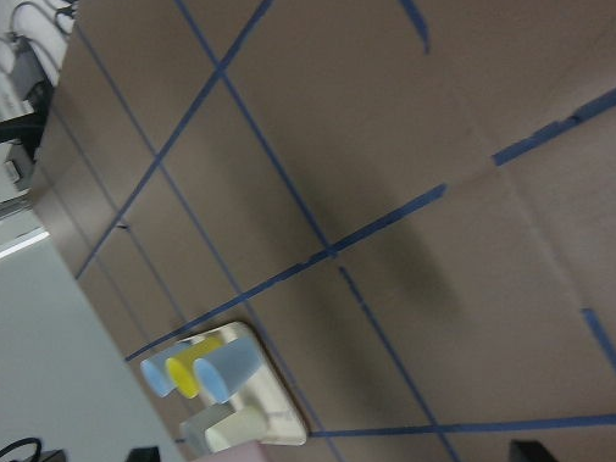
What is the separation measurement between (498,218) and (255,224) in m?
0.336

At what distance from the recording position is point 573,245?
43.3 centimetres

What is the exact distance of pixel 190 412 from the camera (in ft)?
3.962

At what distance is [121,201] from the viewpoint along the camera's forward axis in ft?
3.224

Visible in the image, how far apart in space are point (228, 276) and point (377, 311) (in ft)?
0.919

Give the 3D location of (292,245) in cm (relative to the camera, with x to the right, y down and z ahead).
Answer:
(-1.9, 1.8, 68.6)

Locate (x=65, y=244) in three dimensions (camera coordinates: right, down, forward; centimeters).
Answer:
(-57.5, 3.2, 132.6)

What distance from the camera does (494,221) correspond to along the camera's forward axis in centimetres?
47.3

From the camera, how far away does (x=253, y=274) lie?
2.558ft

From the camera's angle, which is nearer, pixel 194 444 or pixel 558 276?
pixel 558 276

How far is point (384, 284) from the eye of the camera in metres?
0.600

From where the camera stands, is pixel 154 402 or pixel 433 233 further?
pixel 154 402

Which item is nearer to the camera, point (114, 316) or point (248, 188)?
point (248, 188)

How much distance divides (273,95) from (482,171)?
238 millimetres

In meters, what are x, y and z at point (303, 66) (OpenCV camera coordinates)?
(-0.005, -0.157, 0.547)

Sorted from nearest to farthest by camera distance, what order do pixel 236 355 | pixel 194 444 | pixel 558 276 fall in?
pixel 558 276, pixel 236 355, pixel 194 444

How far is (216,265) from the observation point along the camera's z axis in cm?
84.2

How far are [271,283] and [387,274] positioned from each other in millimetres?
215

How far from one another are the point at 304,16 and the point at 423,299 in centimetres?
29.2

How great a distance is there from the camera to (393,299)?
0.601m

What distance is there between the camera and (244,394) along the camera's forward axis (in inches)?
37.96

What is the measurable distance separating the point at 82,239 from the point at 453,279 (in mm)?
925

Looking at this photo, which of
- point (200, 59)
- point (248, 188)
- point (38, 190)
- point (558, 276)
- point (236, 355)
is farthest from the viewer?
point (38, 190)
